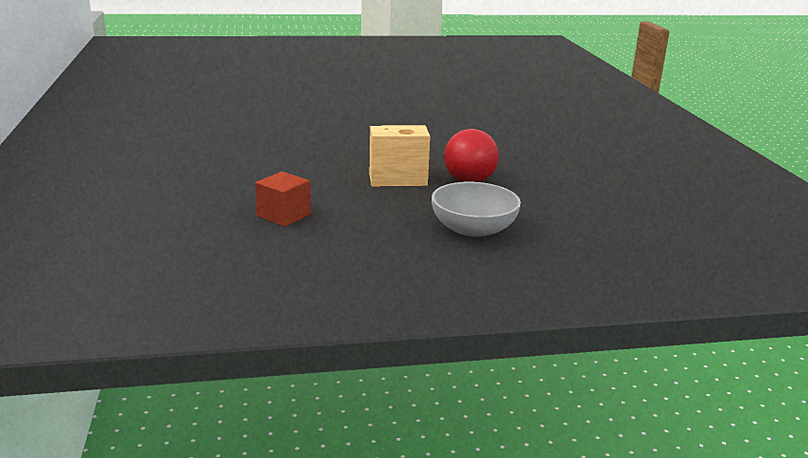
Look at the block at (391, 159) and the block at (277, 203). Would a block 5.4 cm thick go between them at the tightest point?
Yes.
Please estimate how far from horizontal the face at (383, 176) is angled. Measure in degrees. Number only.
90
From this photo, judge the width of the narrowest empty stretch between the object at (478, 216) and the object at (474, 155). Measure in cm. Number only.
5.9
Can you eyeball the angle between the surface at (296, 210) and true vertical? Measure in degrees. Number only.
0
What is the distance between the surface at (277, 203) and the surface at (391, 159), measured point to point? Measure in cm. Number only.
16.9
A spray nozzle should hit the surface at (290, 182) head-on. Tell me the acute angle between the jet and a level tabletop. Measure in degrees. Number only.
88
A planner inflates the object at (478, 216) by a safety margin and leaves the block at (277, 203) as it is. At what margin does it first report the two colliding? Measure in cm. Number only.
13.4
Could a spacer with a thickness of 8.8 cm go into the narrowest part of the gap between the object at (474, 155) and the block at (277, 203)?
Yes.
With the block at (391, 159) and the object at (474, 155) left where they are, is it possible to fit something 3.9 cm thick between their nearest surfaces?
No.
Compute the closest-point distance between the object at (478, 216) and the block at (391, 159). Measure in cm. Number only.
8.3
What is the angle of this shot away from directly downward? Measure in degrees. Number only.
64
